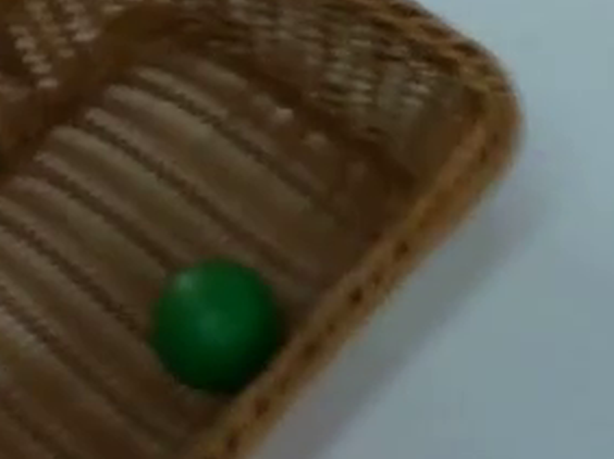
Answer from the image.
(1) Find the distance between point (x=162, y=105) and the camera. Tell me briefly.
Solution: The estimated depth of point (x=162, y=105) from the camera is 0.610 metres.
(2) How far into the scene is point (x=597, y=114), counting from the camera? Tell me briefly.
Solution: Relative to the camera, point (x=597, y=114) sits at a depth of 0.612 metres.
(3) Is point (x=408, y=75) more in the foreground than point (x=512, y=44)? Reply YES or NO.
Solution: YES.
